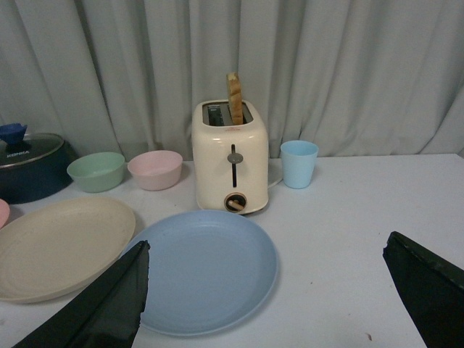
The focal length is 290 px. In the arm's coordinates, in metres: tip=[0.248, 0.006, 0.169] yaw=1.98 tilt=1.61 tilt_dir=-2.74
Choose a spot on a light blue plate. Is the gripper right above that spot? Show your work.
Light blue plate: pixel (214, 264)
Going straight down, the gripper lands: below the picture
Offset right in the picture ≈ -0.041 m
Offset up in the picture ≈ 0.245 m
Picture right, in the arm's axes = (cos(yaw), sin(yaw)) = (cos(1.98), sin(1.98)) = (-0.398, 0.917)
Picture up, in the arm's axes = (-sin(yaw), cos(yaw)) = (-0.917, -0.398)
Move = offset right × picture right + offset up × picture up = -0.041 × (-0.398, 0.917) + 0.245 × (-0.917, -0.398) = (-0.208, -0.135) m
New position = tip + move = (0.248, 0.006) + (-0.208, -0.135) = (0.040, -0.129) m
Distance to move = √((-0.208)² + (-0.135)²) = 0.248 m
Lined up (within 0.02 m)? 0.248 ≥ 0.02, so no
